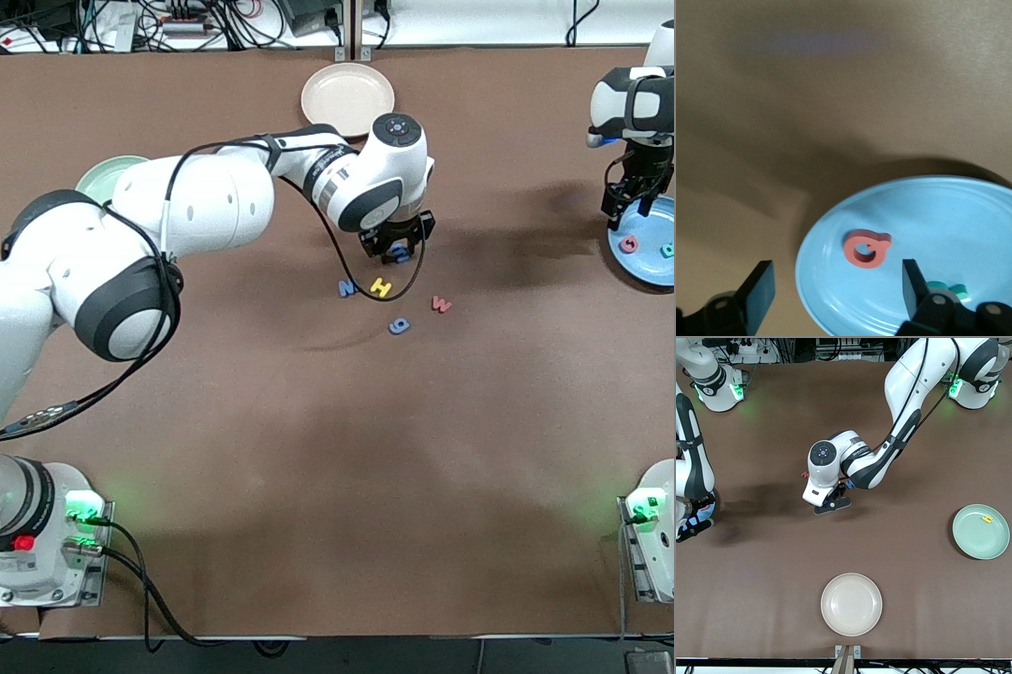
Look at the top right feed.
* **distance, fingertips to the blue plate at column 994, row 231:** 11 cm
